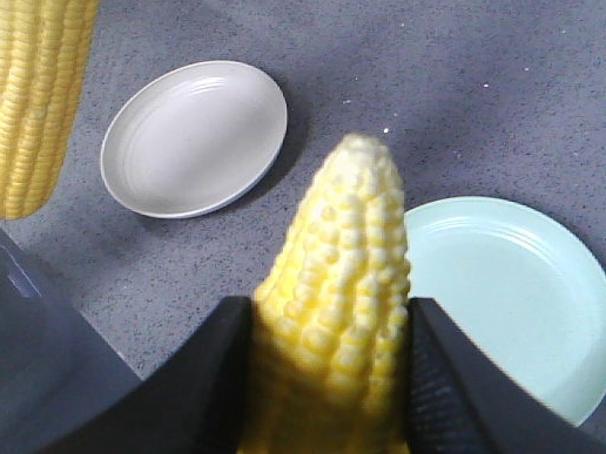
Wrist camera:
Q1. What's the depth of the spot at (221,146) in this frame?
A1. 59.9cm

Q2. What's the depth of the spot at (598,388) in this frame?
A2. 38.2cm

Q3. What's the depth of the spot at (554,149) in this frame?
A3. 50.7cm

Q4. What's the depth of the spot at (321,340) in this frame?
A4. 10.2cm

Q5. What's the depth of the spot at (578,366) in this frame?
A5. 39.5cm

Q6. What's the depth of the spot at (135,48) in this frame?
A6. 72.3cm

